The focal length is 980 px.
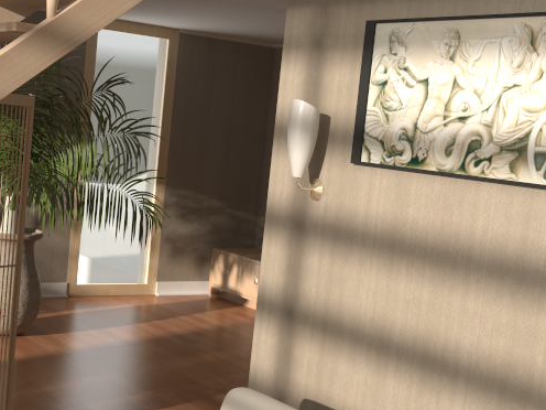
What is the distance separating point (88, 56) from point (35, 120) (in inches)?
62.9

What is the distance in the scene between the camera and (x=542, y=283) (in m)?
2.77

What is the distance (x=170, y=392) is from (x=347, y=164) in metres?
2.74

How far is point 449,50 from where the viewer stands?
10.0ft

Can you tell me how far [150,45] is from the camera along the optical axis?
855 cm

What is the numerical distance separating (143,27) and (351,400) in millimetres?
5735

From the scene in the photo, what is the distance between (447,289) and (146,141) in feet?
19.3

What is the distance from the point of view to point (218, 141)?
908 centimetres

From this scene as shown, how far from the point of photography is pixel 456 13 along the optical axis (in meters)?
3.06

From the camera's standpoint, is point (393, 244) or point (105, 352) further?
point (105, 352)

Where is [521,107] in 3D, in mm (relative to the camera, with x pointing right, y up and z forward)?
(708, 278, 2836)

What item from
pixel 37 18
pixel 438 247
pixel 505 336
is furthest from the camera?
pixel 37 18

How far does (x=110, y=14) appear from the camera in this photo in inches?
130

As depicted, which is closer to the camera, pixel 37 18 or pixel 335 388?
pixel 335 388

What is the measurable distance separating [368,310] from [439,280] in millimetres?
342

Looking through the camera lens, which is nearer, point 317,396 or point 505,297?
point 505,297

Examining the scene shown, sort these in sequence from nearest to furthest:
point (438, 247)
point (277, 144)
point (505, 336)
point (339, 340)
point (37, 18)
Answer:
point (505, 336)
point (438, 247)
point (339, 340)
point (277, 144)
point (37, 18)

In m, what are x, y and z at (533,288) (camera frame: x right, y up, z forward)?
(0.73, -0.24, 2.79)

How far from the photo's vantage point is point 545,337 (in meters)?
2.76

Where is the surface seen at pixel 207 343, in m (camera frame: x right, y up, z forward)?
(-0.48, -1.01, 7.13)

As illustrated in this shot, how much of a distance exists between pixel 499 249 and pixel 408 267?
0.37 metres

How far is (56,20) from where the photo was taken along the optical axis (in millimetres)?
3192

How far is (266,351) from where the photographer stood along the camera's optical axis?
377 centimetres
